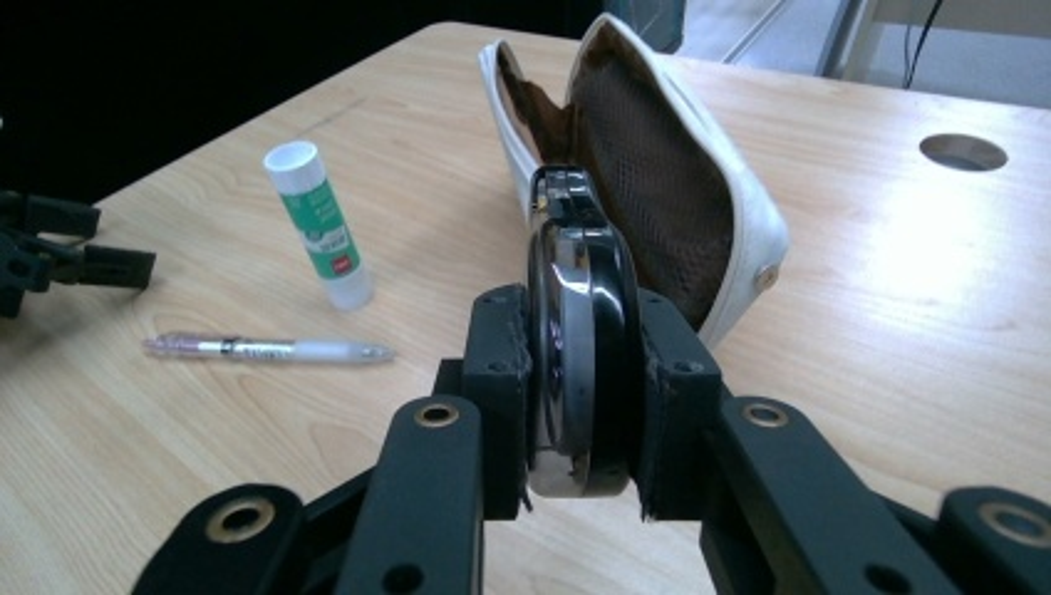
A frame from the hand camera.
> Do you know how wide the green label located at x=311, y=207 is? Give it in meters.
0.022 meters.
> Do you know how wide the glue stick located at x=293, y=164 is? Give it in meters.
0.022 meters.
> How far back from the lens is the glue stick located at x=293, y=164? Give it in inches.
9.8 inches.
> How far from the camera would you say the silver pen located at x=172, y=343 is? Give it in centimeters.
29.8 centimeters.
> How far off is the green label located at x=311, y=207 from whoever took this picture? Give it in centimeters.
26.3 centimeters.
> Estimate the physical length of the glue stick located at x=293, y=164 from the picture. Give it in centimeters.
9.5 centimeters.
